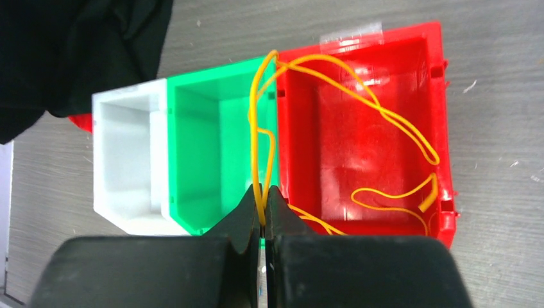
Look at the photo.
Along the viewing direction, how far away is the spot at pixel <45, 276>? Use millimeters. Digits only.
32
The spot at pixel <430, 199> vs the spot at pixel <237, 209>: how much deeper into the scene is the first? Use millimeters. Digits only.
94
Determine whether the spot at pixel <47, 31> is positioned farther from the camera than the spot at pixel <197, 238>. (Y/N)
Y
